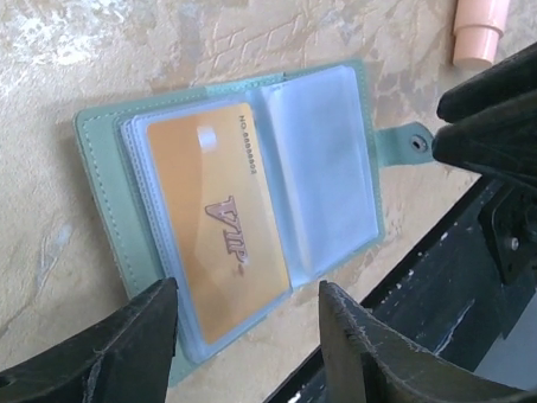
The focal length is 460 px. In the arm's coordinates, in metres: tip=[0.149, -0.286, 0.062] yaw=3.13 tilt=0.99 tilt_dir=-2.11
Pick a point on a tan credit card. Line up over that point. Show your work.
Tan credit card: at (208, 157)
Going straight down, the gripper lands at: (189, 274)
Gap right in the image ~ 0.008 m
Gap up in the image ~ 0.045 m
Image right, in the arm's axes = (cos(yaw), sin(yaw)) = (cos(3.13), sin(3.13)) = (-1.000, 0.012)
Image up, in the arm's axes = (-sin(yaw), cos(yaw)) = (-0.012, -1.000)
Move = gap right * image right + gap up * image up = 0.008 * (-1.000, 0.012) + 0.045 * (-0.012, -1.000) = (-0.009, -0.045) m
Target = tip + move = (0.149, -0.286) + (-0.009, -0.045) = (0.140, -0.331) m
Length of the move = sqrt((-0.009)**2 + (-0.045)**2) = 0.046 m
Already lined up (within 0.02 m)? 0.046 >= 0.02, so no
